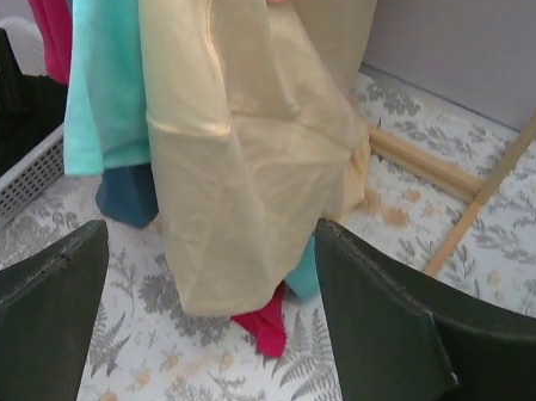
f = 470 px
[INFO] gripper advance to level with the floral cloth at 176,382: 68 millimeters
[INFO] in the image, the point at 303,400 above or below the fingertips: below
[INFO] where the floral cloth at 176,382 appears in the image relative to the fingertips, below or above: below
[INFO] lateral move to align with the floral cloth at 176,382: left by 42 millimeters
